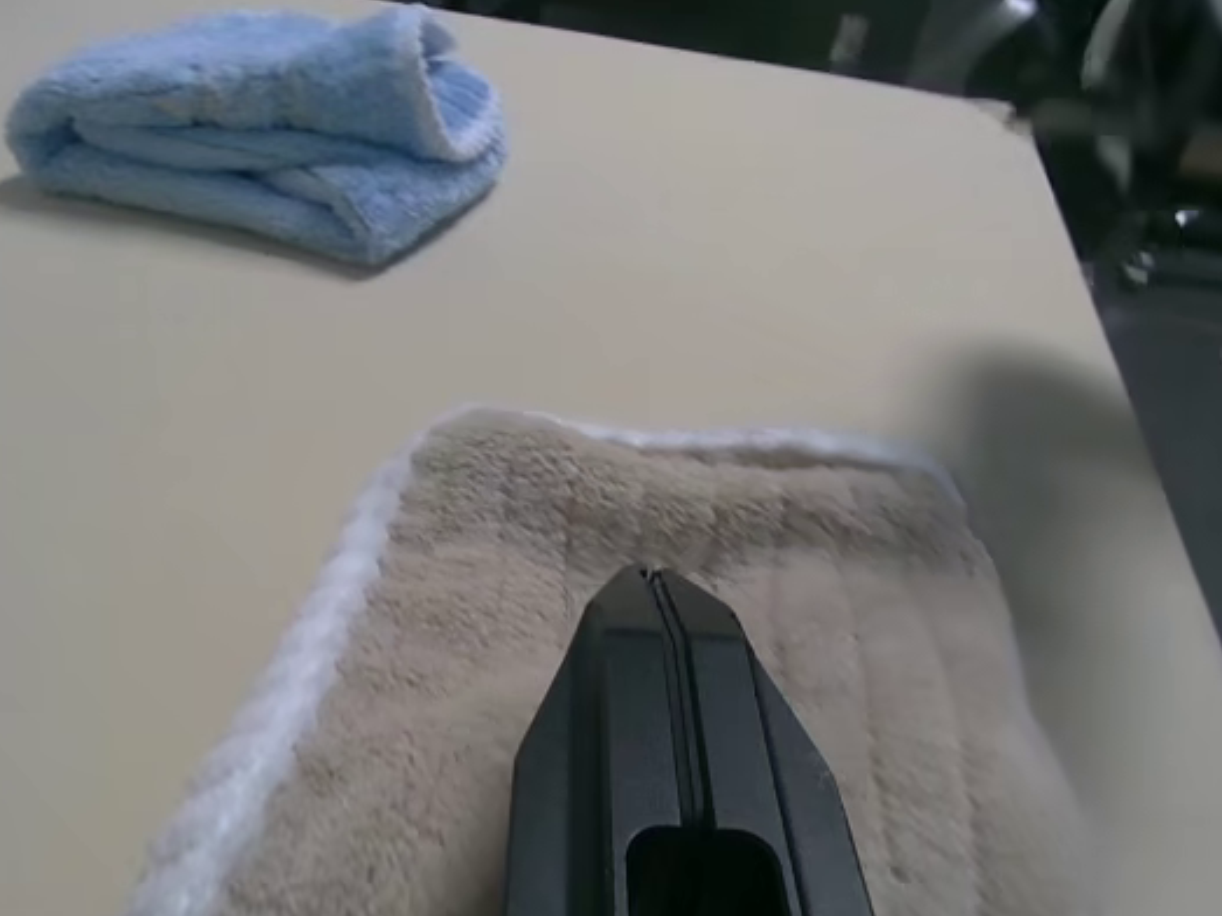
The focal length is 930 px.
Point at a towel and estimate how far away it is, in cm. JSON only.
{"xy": [321, 136], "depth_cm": 30.6}
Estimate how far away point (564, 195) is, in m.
0.37
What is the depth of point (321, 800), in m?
0.15
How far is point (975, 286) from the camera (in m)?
0.35
